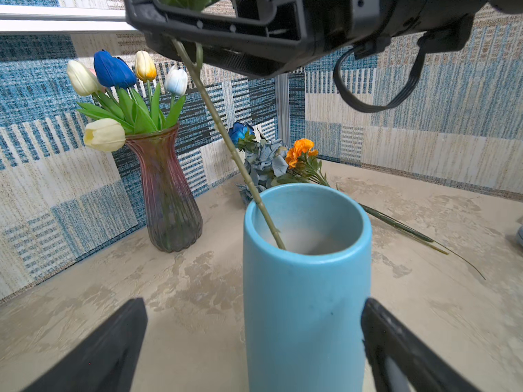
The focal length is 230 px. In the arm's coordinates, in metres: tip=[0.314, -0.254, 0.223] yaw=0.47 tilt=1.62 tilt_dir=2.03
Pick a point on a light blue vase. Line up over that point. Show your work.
Light blue vase: pixel (306, 293)
Spot straight below the gripper: below the image
Offset right in the image ≈ 0.026 m
Offset up in the image ≈ 0.012 m
Image right, in the arm's axes = (cos(yaw), sin(yaw)) = (cos(0.47), sin(0.47)) = (0.892, 0.453)
Image up, in the arm's axes = (-sin(yaw), cos(yaw)) = (-0.453, 0.892)
Move = offset right · image right + offset up · image up = 0.026 · (0.892, 0.453) + 0.012 · (-0.453, 0.892) = (0.018, 0.022) m
New position = tip + move = (0.314, -0.254) + (0.018, 0.022) = (0.332, -0.232) m
Distance to move = √(0.018² + 0.022²) = 0.028 m
Lined up before the move (within 0.02 m)? 0.028 ≥ 0.02, so no
